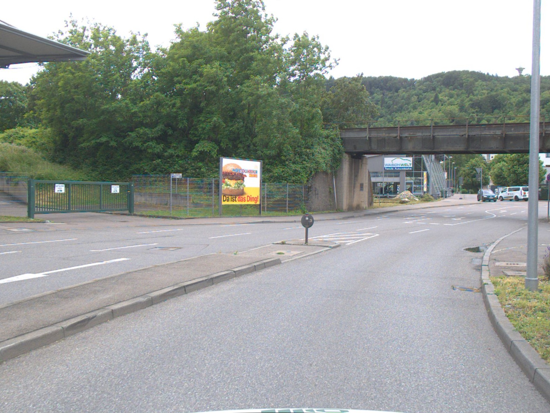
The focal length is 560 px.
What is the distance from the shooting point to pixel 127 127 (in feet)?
141

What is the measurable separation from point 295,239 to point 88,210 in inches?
694

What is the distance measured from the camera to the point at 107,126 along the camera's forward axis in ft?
140

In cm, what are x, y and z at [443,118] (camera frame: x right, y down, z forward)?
(1205, -597, 3968)

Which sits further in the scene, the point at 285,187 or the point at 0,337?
the point at 285,187

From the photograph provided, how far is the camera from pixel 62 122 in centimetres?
4871

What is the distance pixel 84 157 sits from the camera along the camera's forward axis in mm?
45948

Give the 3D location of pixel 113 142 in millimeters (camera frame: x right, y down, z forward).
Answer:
(-11872, -4478, 40786)

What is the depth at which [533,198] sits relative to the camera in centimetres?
878

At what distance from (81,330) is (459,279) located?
7.70m

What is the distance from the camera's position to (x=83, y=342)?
5826 millimetres

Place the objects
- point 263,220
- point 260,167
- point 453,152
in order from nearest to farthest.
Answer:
point 263,220
point 260,167
point 453,152

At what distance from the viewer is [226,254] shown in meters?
13.3

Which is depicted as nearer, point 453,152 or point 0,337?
point 0,337

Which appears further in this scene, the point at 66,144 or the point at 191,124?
the point at 66,144

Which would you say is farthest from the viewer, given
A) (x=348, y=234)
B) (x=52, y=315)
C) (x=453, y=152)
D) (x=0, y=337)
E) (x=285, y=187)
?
(x=453, y=152)

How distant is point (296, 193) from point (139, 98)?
15993mm

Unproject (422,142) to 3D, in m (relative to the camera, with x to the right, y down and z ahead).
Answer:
(11.00, -4.55, 41.34)

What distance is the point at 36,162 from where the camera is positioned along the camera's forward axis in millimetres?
43060

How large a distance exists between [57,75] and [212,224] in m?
24.3

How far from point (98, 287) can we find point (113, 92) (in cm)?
4321

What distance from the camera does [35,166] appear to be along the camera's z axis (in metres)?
41.3

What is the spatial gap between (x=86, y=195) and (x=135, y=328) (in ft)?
114
